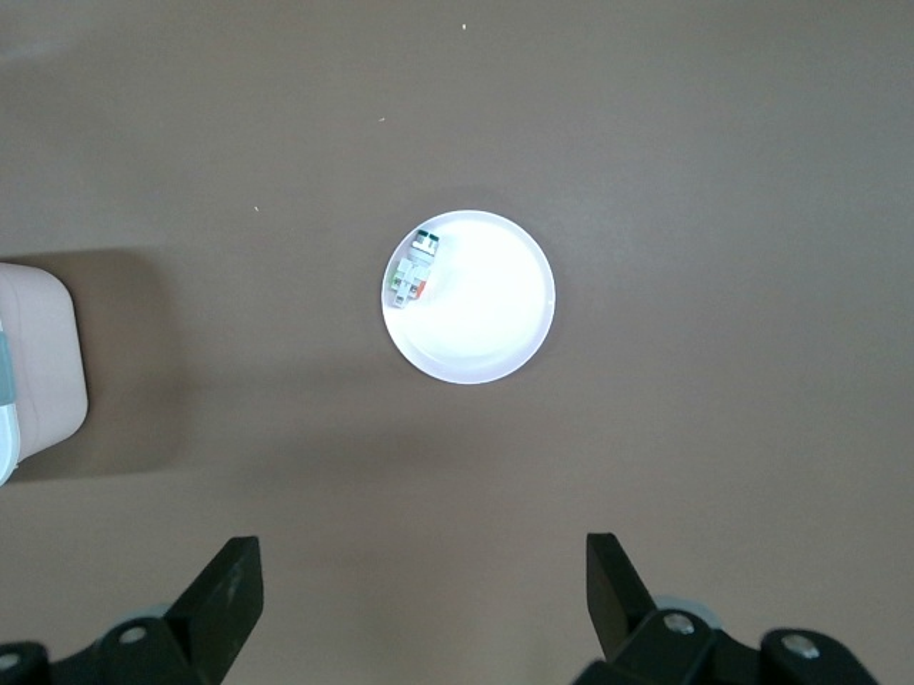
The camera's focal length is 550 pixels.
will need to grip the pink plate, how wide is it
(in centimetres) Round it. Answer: The breadth of the pink plate is about 19 centimetres.
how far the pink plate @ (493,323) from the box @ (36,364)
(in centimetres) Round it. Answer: The segment joining the pink plate and the box has a length of 46 centimetres.
